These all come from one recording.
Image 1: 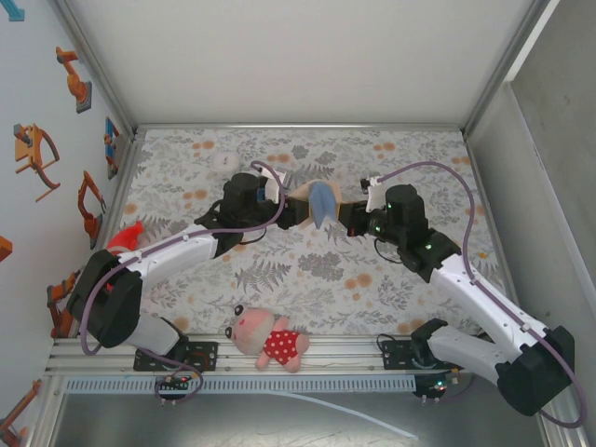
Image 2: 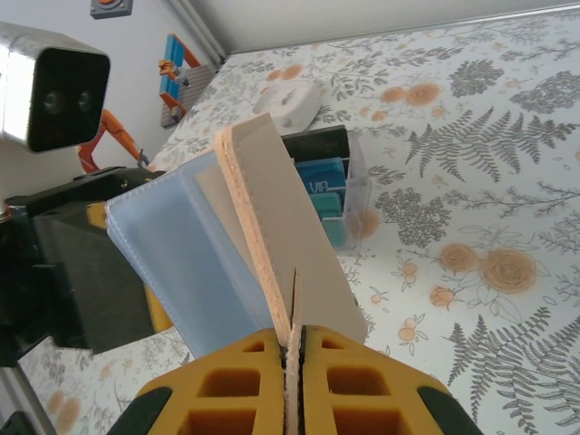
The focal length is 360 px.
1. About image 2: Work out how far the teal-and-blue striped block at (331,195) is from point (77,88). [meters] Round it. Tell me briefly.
0.26 m or so.
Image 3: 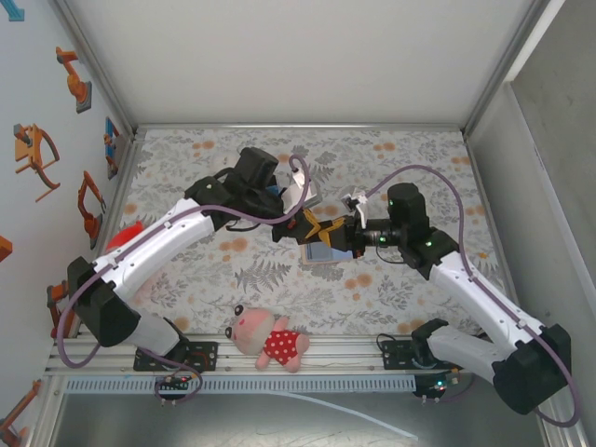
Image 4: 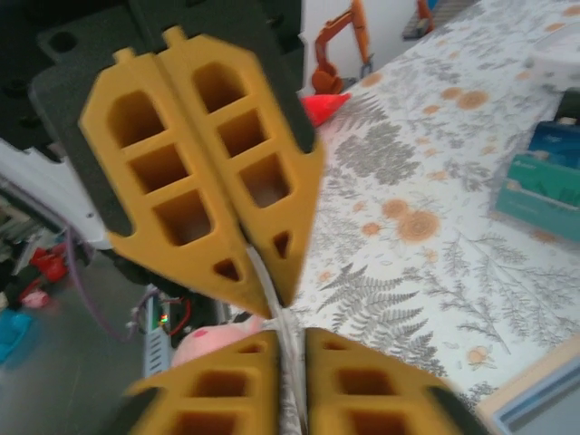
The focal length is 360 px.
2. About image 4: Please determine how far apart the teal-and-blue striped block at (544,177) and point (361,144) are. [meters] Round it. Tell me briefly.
About 0.27 m, straight-line.
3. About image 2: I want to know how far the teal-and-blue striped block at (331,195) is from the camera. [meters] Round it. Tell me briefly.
Its depth is about 0.37 m.
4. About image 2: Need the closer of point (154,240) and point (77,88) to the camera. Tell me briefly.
Point (154,240) is in front.
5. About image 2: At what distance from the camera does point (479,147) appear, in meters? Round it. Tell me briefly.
0.37 m from the camera.
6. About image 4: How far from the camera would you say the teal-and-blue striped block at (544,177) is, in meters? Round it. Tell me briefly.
Around 0.32 m.
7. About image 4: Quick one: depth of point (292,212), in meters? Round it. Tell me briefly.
0.08 m, roughly.
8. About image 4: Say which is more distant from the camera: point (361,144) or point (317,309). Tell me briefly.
Point (361,144) is further.
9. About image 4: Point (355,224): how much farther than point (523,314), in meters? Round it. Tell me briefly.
Approximately 0.16 m.
